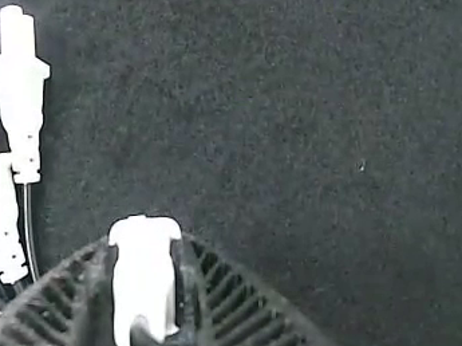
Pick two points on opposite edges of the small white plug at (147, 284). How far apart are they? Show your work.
True size ≈ 1.2 cm
Edges: (112, 286), (174, 283)
Size in pixels = √((174 − 112)² + (286 − 283)²) = 62 px
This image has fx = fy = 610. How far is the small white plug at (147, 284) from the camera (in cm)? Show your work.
Distance = focal length × true size ÷ size in pixels = 610 × 1.2 ÷ 62 = 11.8 cm
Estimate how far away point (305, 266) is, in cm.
20.5
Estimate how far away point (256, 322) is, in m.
0.104
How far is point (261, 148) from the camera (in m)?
0.209
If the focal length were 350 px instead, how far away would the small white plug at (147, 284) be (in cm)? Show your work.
Distance = focal length × true size ÷ size in pixels = 350 × 1.2 ÷ 62 = 6.8 cm
